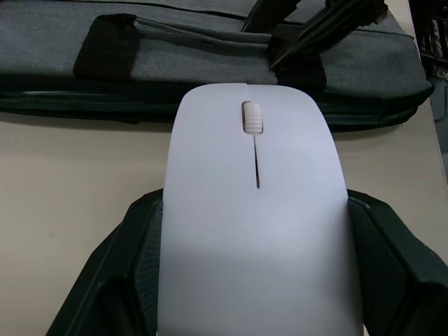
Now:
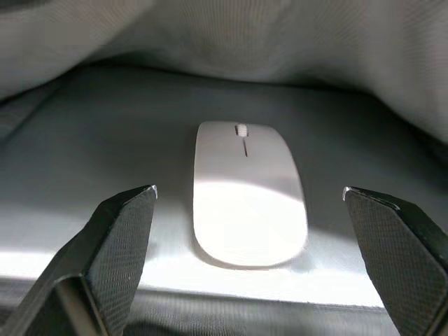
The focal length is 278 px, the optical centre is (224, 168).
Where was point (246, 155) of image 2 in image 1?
moved
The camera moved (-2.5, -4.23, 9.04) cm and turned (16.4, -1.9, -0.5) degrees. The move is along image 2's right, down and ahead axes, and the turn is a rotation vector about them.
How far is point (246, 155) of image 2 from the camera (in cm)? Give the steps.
In image 1: it moved, so can't triangulate
Depth: about 15.7 cm
